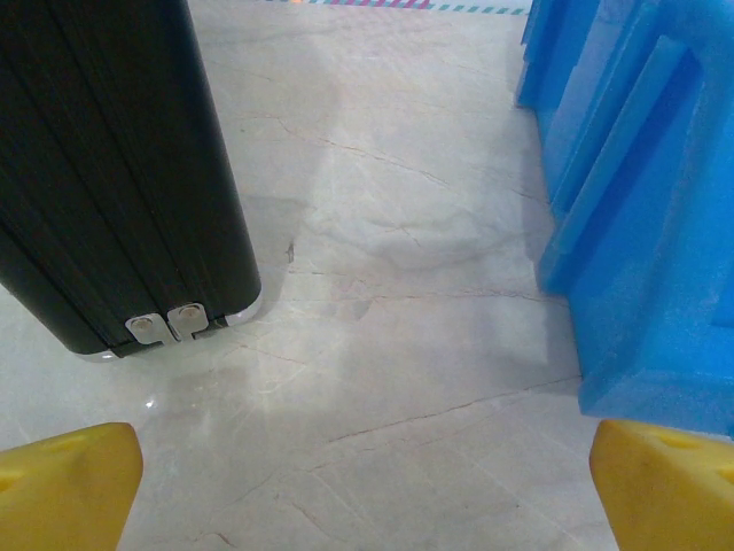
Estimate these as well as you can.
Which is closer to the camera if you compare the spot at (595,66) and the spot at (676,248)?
the spot at (676,248)

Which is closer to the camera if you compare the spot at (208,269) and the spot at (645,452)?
the spot at (645,452)

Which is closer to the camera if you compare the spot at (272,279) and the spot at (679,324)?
the spot at (679,324)

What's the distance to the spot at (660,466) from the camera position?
approximately 7.3 centimetres

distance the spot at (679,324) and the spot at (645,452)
approximately 3.9 centimetres

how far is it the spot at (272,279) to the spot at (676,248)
approximately 13.7 centimetres

